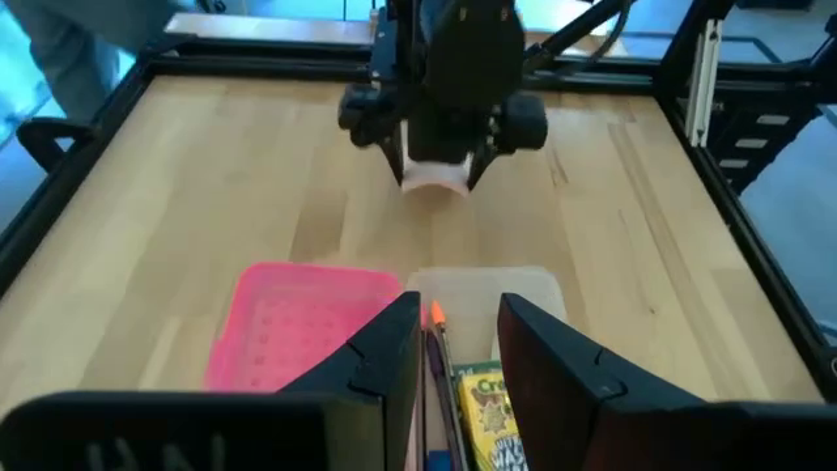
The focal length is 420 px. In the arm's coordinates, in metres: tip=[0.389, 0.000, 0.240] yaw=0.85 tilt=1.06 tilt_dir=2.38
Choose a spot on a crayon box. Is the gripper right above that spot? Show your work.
Crayon box: pixel (487, 418)
Where the gripper would land: below the image
Gap right in the image ≈ 0.046 m
Gap up in the image ≈ 0.040 m
Image right, in the arm's axes = (cos(yaw), sin(yaw)) = (cos(0.85), sin(0.85)) = (0.660, 0.751)
Image up, in the arm's axes = (-sin(yaw), cos(yaw)) = (-0.751, 0.660)
Move = gap right × image right + gap up × image up = 0.046 × (0.660, 0.751) + 0.040 × (-0.751, 0.660) = (0.000, 0.061) m
Target = tip + move = (0.389, 0.000) + (0.000, 0.061) = (0.389, 0.061) m
Length of the move = √(0.000² + 0.061²) = 0.061 m
Lined up (within 0.02 m)? 0.061 ≥ 0.02, so no
